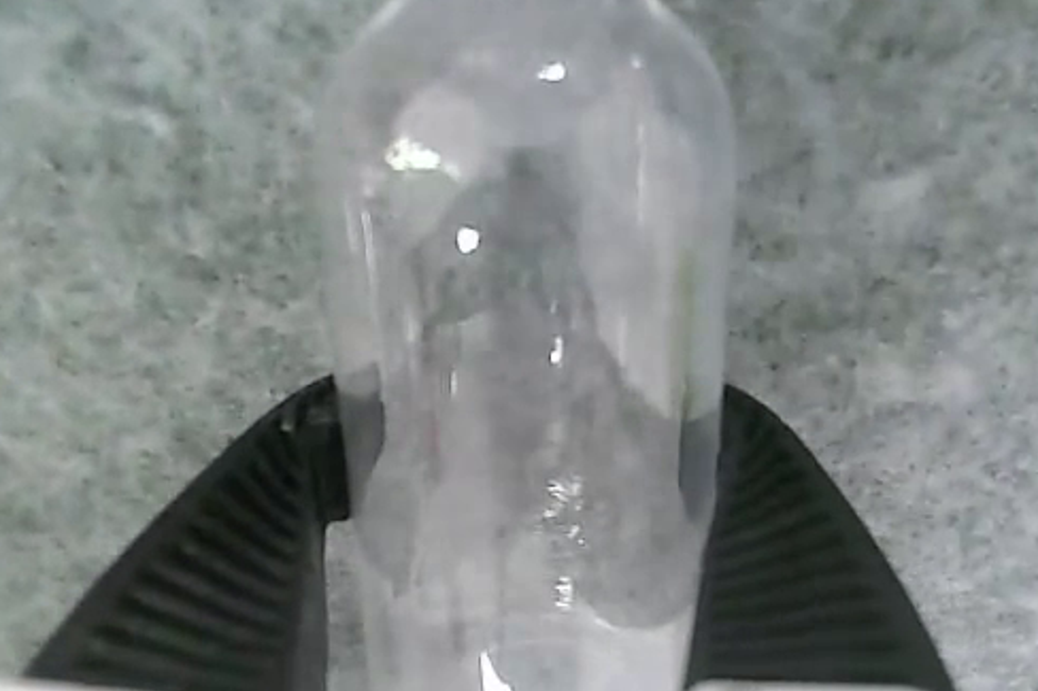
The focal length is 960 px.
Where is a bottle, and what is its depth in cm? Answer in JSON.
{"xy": [530, 143], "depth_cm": 11.1}
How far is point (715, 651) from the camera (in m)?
0.086
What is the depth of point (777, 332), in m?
0.130
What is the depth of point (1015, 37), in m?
0.116
